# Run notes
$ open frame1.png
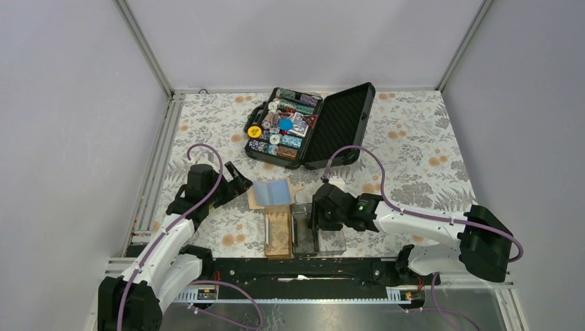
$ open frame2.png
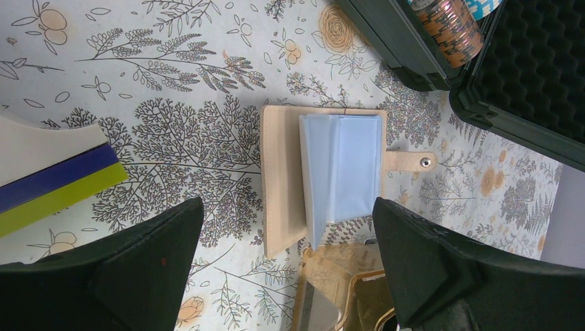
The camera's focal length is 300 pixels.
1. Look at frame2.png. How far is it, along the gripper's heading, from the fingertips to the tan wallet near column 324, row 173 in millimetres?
70
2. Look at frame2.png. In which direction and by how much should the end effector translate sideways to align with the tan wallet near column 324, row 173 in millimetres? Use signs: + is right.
27
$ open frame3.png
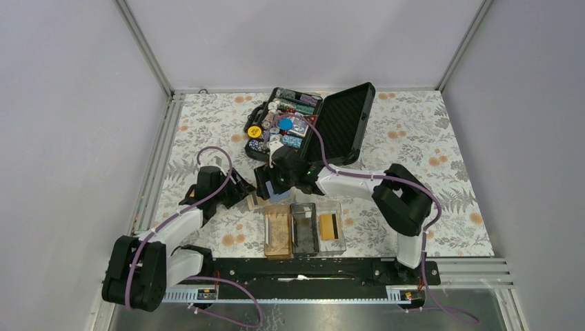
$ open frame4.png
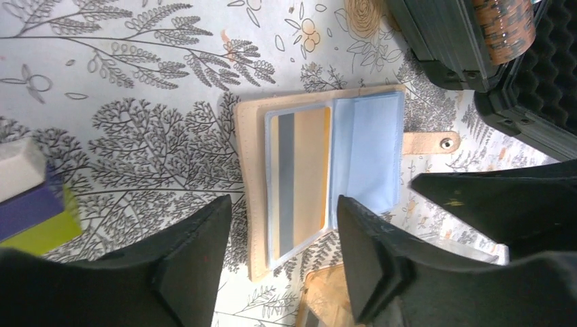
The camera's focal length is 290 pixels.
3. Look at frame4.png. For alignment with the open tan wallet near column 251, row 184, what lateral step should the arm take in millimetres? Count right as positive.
-18
